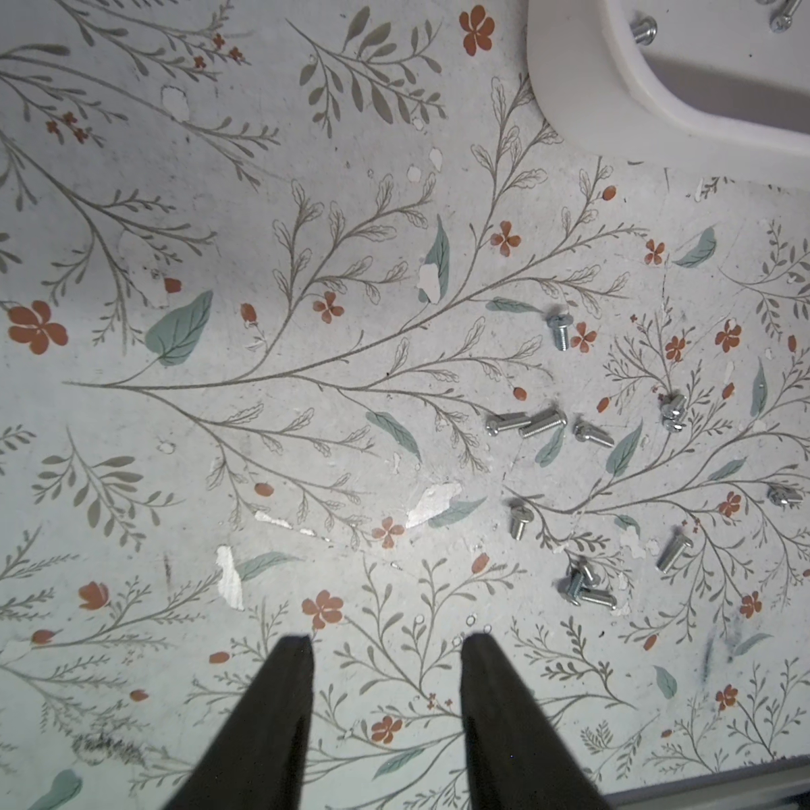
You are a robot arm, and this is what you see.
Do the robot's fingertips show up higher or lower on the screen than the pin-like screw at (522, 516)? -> lower
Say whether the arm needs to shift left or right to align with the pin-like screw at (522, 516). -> right
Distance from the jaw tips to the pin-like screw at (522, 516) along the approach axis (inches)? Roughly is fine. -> approx. 4 in
